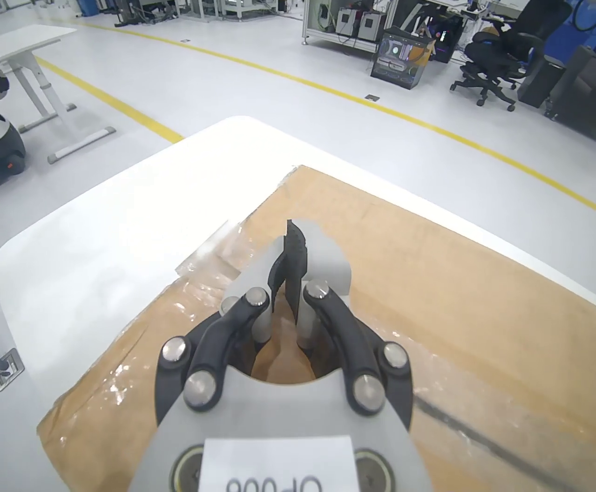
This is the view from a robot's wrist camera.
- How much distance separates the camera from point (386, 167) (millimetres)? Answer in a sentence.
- In this image, the depth of point (386, 167) is roughly 1433 millimetres.
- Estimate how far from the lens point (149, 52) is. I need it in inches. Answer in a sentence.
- Point (149, 52) lies at roughly 97.5 inches from the camera.
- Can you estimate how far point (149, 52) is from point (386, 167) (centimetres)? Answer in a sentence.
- The distance separating point (386, 167) and point (149, 52) is roughly 306.6 centimetres.
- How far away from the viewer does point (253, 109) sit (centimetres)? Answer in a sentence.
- The camera sees point (253, 109) at a depth of 178.9 centimetres.
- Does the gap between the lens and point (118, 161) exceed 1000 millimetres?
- yes
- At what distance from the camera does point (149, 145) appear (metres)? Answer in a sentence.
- Along the camera's viewing axis, point (149, 145) is 1.481 metres out.
